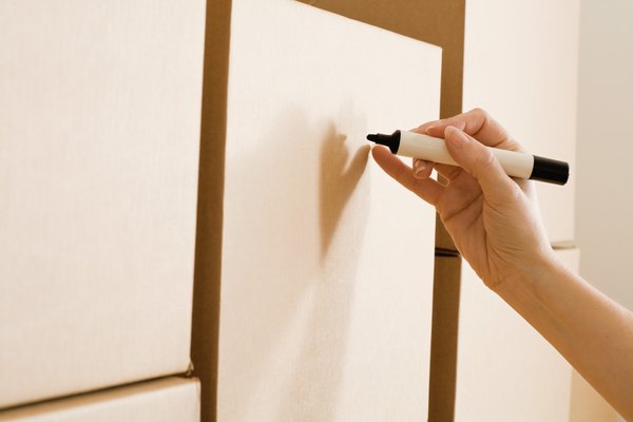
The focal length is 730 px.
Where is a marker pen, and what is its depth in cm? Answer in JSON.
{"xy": [504, 156], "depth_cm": 47.2}
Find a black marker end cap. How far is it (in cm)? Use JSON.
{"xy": [550, 171], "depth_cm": 47.5}
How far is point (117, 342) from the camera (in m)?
0.374
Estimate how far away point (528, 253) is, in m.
0.503
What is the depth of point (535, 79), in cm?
65.3
